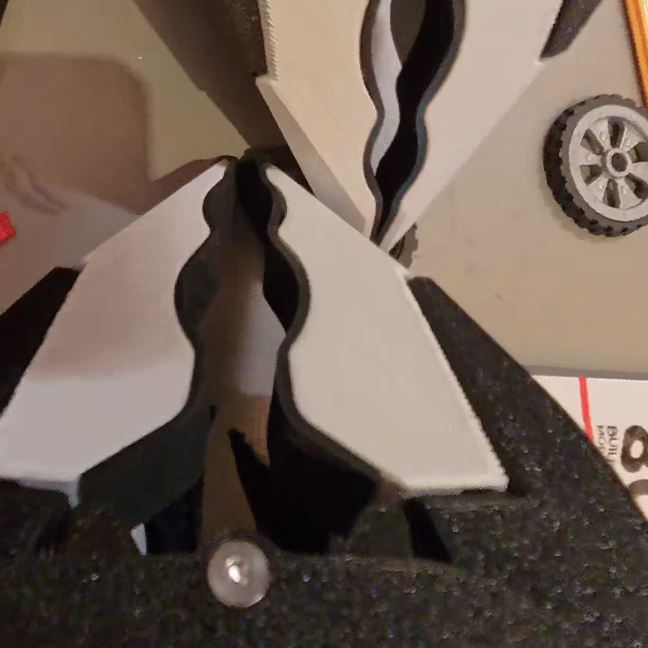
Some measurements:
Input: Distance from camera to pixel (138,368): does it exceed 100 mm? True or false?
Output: False.
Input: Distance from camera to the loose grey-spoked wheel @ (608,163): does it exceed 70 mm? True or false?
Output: True.
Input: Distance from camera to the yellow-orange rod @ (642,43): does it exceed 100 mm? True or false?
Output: True.
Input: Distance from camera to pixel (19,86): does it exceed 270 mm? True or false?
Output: False.
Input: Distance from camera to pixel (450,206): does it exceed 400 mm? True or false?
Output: False.
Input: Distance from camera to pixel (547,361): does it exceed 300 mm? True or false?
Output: False.
